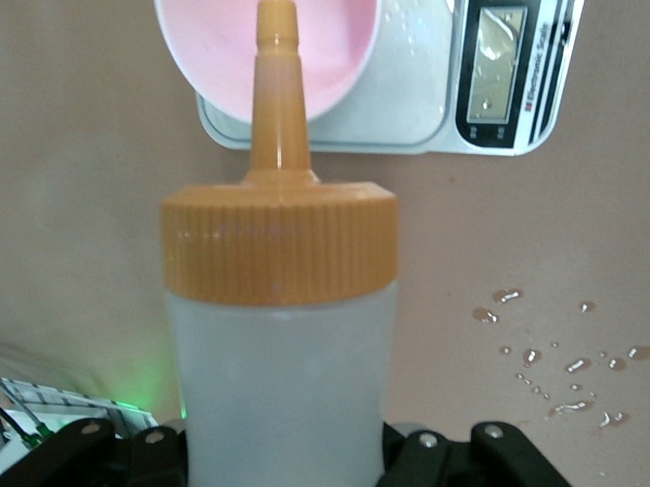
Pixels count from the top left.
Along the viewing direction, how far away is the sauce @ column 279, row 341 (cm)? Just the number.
7.3

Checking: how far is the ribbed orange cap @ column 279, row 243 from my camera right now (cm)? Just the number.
6.9

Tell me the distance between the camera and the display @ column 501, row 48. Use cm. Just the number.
20.7

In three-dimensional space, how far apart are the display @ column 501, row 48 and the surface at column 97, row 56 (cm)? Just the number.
26.1

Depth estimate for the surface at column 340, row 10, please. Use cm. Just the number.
20.3

